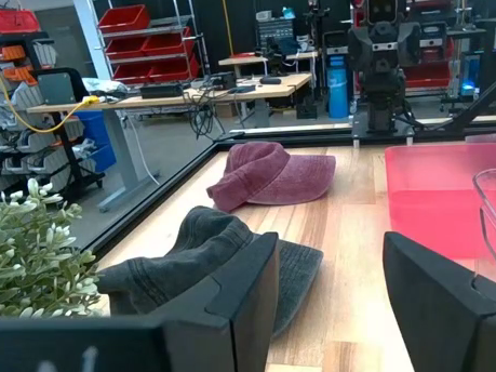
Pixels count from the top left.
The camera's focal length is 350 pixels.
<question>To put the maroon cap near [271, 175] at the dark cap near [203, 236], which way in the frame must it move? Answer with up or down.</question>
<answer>down</answer>
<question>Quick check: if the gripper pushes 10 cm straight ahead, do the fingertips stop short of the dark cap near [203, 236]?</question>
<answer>Yes.</answer>
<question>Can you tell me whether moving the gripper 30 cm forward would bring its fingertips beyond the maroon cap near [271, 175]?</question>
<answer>No.</answer>
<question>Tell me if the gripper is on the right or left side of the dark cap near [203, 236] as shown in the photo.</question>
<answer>right</answer>
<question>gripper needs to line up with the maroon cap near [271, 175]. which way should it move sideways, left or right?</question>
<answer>left</answer>
